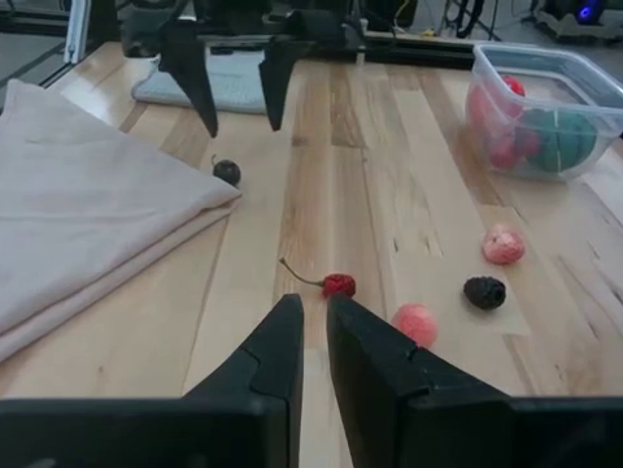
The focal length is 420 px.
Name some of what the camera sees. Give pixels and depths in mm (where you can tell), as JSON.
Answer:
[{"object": "red cherry", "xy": [338, 285]}, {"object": "dark berry", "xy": [483, 293], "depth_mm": 294}]

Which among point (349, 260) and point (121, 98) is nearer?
point (349, 260)

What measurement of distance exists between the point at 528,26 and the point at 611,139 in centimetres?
443.4

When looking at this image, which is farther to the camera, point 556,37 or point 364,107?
point 556,37

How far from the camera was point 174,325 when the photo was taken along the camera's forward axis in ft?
0.84

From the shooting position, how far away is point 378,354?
7.3 centimetres

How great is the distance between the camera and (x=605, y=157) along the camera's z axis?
49.7 cm

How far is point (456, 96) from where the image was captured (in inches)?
23.51

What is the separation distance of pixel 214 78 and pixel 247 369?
54.2cm

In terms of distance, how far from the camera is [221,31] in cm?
32.4

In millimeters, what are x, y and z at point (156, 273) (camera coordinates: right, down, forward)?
(-110, 28, 289)

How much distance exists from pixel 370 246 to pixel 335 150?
5.97 inches

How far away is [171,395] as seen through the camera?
22.2 cm

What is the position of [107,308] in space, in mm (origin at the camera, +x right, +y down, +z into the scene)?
(-132, 48, 260)

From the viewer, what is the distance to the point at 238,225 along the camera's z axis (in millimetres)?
339

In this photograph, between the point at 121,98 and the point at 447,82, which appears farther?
the point at 447,82

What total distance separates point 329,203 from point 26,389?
0.26 m

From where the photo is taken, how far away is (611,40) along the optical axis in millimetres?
4163
